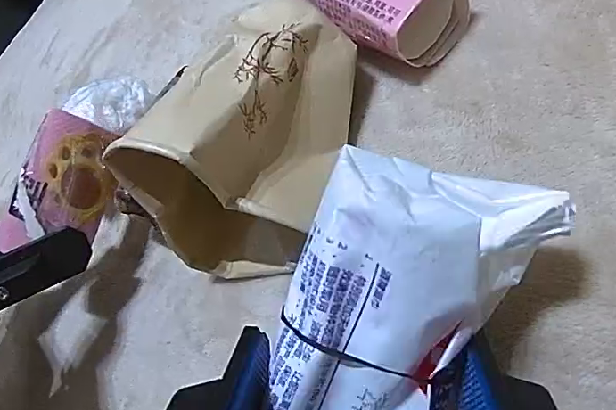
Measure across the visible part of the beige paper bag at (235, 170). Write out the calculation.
True size ≈ 9.1 cm
Endpoints: (167, 242), (355, 47)
Apparent size = √((355 − 167)² + (242 − 47)²) = 271 px
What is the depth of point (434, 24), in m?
0.173
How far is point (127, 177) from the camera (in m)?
0.153
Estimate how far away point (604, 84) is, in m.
0.145
